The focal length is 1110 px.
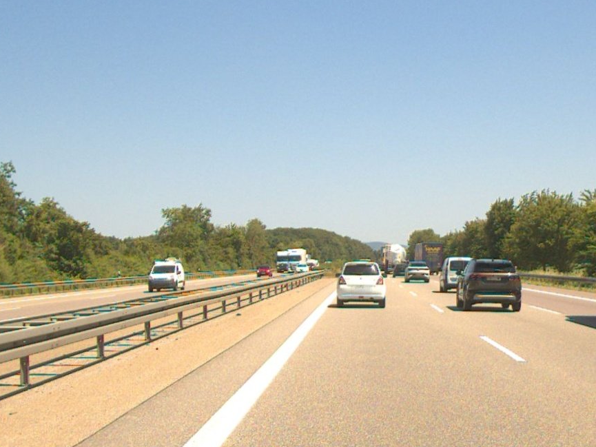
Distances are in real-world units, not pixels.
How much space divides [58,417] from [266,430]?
2.25 m

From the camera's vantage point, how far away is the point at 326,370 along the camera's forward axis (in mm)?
15856

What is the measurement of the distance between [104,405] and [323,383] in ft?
10.6

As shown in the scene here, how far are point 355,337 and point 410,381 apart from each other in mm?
8390

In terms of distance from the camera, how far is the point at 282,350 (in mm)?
19481

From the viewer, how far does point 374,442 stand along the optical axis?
372 inches

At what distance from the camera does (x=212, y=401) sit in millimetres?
12429

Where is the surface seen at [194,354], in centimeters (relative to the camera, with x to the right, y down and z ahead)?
(-171, 208, 1861)

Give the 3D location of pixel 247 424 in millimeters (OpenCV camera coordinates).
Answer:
(-473, 1819, 10555)

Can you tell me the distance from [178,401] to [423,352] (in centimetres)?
732

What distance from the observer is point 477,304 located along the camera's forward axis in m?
35.2

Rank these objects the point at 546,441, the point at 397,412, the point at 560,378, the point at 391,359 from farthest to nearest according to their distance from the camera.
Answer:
1. the point at 391,359
2. the point at 560,378
3. the point at 397,412
4. the point at 546,441

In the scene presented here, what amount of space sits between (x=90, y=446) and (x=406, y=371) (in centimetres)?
707

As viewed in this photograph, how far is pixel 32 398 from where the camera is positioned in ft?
41.7

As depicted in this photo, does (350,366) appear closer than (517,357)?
Yes

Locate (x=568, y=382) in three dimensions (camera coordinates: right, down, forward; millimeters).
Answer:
(3492, 1959, 14113)

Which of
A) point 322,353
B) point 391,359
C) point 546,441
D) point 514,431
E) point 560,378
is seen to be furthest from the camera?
point 322,353

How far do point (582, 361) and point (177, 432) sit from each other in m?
8.99

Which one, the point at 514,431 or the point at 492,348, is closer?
the point at 514,431

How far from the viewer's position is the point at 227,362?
17151mm

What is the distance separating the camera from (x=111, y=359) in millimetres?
17901

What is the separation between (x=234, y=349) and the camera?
1949 cm
